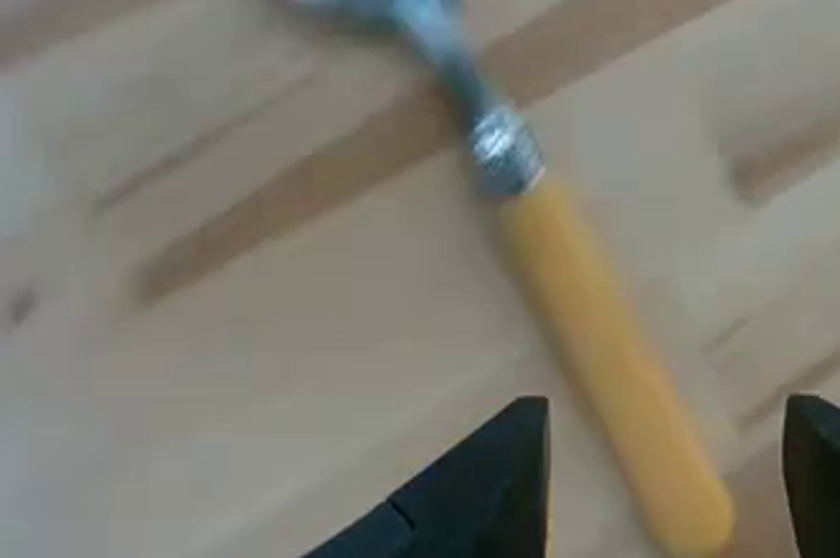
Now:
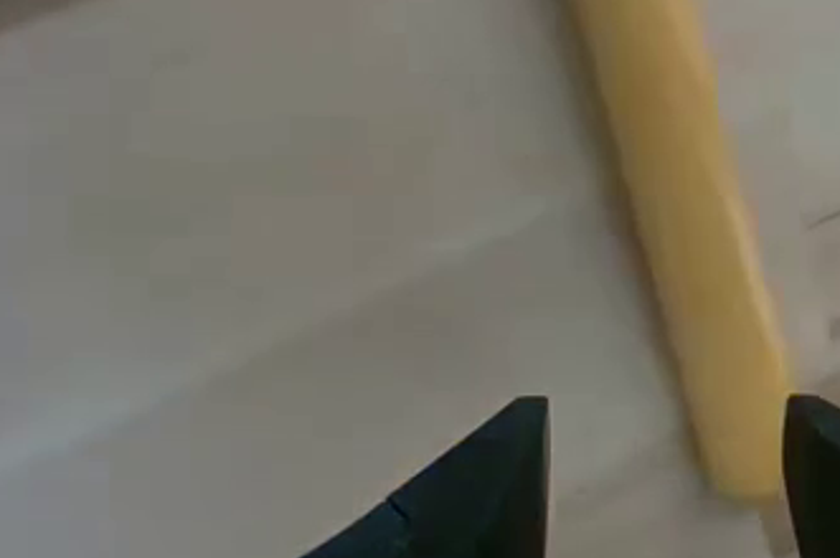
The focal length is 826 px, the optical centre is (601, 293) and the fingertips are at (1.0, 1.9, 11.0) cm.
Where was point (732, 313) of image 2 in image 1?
[652, 422]
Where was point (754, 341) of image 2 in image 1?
[675, 442]
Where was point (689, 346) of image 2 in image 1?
[626, 446]
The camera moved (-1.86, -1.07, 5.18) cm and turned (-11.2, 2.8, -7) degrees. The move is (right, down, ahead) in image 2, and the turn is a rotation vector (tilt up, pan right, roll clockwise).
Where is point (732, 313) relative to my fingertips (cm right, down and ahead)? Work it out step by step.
In image 1: (652, 422)
Lens distortion: small
Without the rotation = (652, 422) rotated by (11.2, -2.8, 7) degrees = (605, 262)
Disparity in x = 605 − 732 = -127 px
Pixels from centre = 605 − 601 = 4 px
Depth = (focal length × move right − pixels from centre × move ahead) / disparity = (826 × (-1.86) − 4 × 5.18) / (-127) = (-1536.36 − 20.72) / (-127) = -1557.08 / (-127) = 12.3 cm
Right of the camera = (x − centre x) × depth / focal length = (732 − 601) × 12.3 / 826 = 2.0 cm
Down from the camera = (y − centre y) × depth / focal length = (313 − 293) × 12.3 / 826 = 0.3 cm
From the fingertips = (right, down, depth) − fingertips = (2.0, 0.3, 12.3) − (1.0, 1.9, 11.0) = (1.0, -1.6, 1.3) cm
Would closing now pinch that exact spot? no
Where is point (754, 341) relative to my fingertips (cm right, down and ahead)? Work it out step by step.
In image 1: (675, 442)
Lens distortion: small
Without the rotation = (675, 442) rotated by (11.2, -2.8, 7) degrees = (625, 284)
Disparity in x = 625 − 754 = -129 px
Pixels from centre = 625 − 601 = 24 px
Depth = (focal length × move right − pixels from centre × move ahead) / disparity = (826 × (-1.86) − 24 × 5.18) / (-129) = (-1536.36 − 124.32) / (-129) = -1660.68 / (-129) = 12.9 cm
Right of the camera = (x − centre x) × depth / focal length = (754 − 601) × 12.9 / 826 = 2.4 cm
Down from the camera = (y − centre y) × depth / focal length = (341 − 293) × 12.9 / 826 = 0.7 cm
From the fingertips = (right, down, depth) − fingertips = (2.4, 0.7, 12.9) − (1.0, 1.9, 11.0) = (1.4, -1.2, 1.9) cm
Would closing now pinch that exact spot? no
